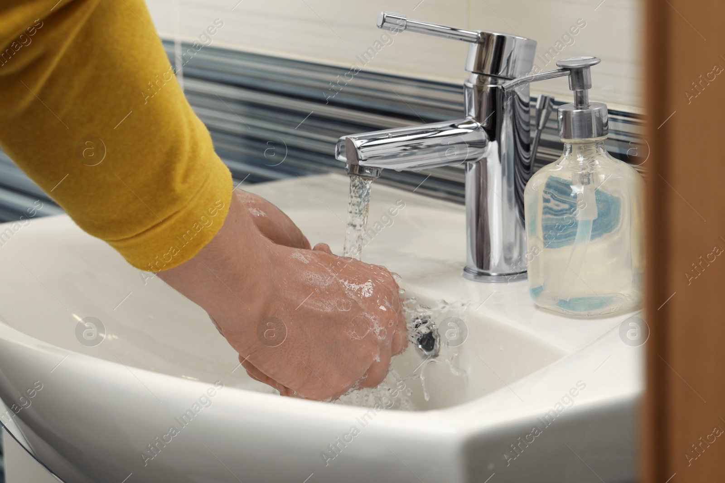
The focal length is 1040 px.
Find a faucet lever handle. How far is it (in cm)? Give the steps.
Position in the image: (424, 27)
Endpoints: (378, 19), (480, 37)
Span in the image = √((480 − 378)² + (37 − 19)²) = 104 px
Actual span ≈ 6.7 cm
Depth = focal length × actual span / span in the image = 1040 × 6.7 / 104 = 67.0 cm
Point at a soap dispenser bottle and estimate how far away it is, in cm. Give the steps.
Position in the image: (583, 211)
Endpoints: (576, 57), (589, 316)
Span in the image = √((589 − 576)² + (316 − 57)²) = 259 px
Actual span ≈ 15.9 cm
Depth = focal length × actual span / span in the image = 1040 × 15.9 / 259 = 63.8 cm
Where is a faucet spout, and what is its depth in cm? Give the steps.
Position in the image: (415, 146)
Endpoints: (335, 155), (487, 139)
Span in the image = √((487 − 335)² + (155 − 139)²) = 153 px
Actual span ≈ 10.0 cm
Depth = focal length × actual span / span in the image = 1040 × 10.0 / 153 = 68.0 cm
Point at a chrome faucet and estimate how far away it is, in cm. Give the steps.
Position in the image: (472, 146)
Endpoints: (450, 26), (494, 281)
Span in the image = √((494 − 450)² + (281 − 26)²) = 259 px
Actual span ≈ 17.3 cm
Depth = focal length × actual span / span in the image = 1040 × 17.3 / 259 = 69.5 cm
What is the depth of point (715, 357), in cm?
35.1
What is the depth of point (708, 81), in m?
0.349
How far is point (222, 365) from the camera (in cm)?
80.2
